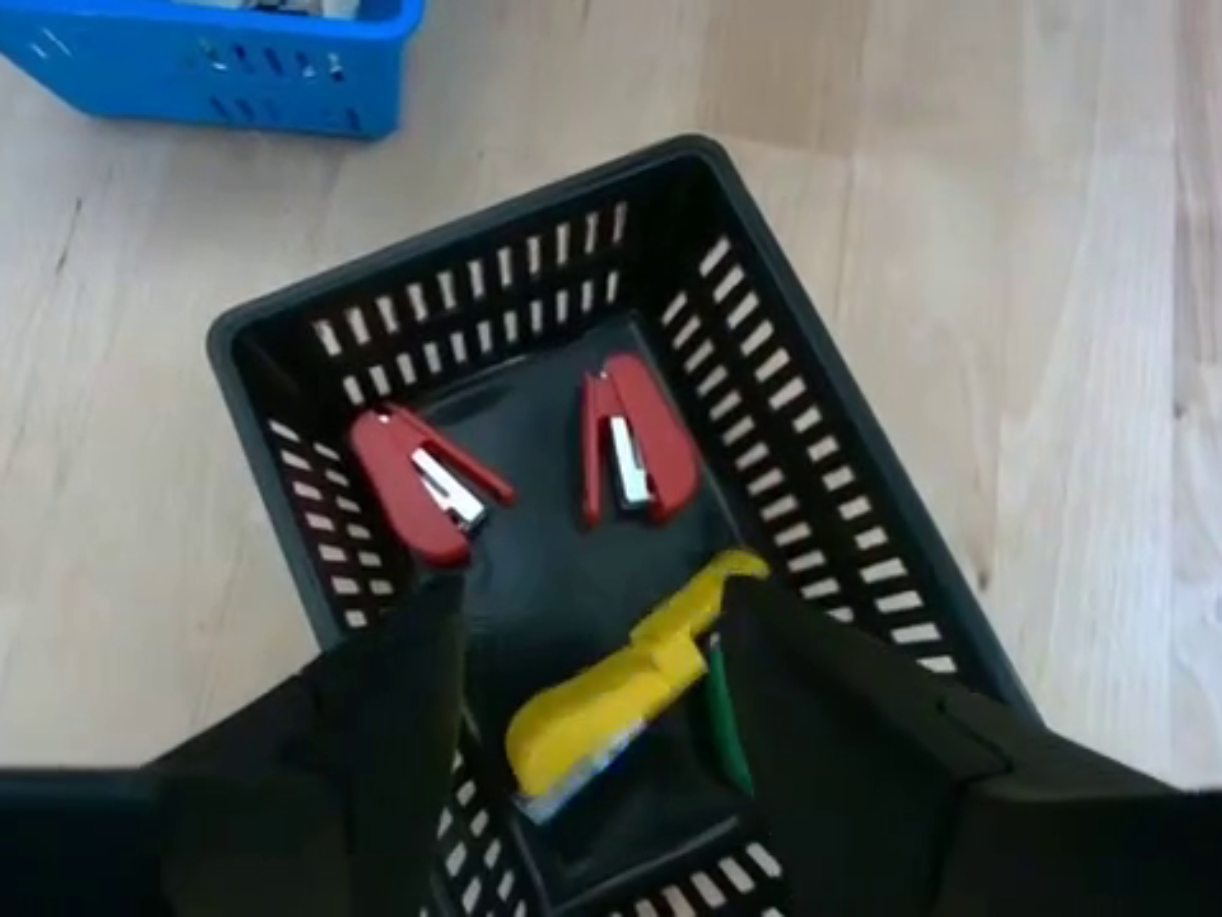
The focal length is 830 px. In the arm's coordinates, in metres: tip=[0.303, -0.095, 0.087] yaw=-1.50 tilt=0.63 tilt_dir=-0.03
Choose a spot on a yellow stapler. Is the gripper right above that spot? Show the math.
Yellow stapler: pixel (614, 701)
Spot straight below the gripper: (530, 653)
Offset right in the picture ≈ 0.017 m
Offset up in the picture ≈ -0.011 m
Picture right, in the arm's axes = (cos(yaw), sin(yaw)) = (cos(-1.50), sin(-1.50)) = (0.071, -0.997)
Picture up, in the arm's axes = (-sin(yaw), cos(yaw)) = (0.997, 0.071)
Move = offset right * picture right + offset up * picture up = 0.017 * (0.071, -0.997) + (-0.011) * (0.997, 0.071) = (-0.010, -0.018) m
Goal = tip + move = (0.303, -0.095) + (-0.010, -0.018) = (0.293, -0.113) m
Length of the move = sqrt((-0.010)^2 + (-0.018)^2) = 0.021 m
Lined up (within 0.02 m)? 0.021 >= 0.02, so no
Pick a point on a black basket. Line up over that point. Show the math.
Black basket: pixel (813, 485)
Spot straight below the gripper: (530, 653)
Offset right in the picture ≈ 0.060 m
Offset up in the picture ≈ 0.034 m
Picture right, in the arm's axes = (cos(yaw), sin(yaw)) = (cos(-1.50), sin(-1.50)) = (0.071, -0.997)
Picture up, in the arm's axes = (-sin(yaw), cos(yaw)) = (0.997, 0.071)
Move = offset right * picture right + offset up * picture up = 0.060 * (0.071, -0.997) + 0.034 * (0.997, 0.071) = (0.038, -0.057) m
Goal = tip + move = (0.303, -0.095) + (0.038, -0.057) = (0.341, -0.152) m
Length of the move = sqrt(0.038^2 + (-0.057)^2) = 0.069 m
Lined up already (within 0.02 m)? 0.069 >= 0.02, so no
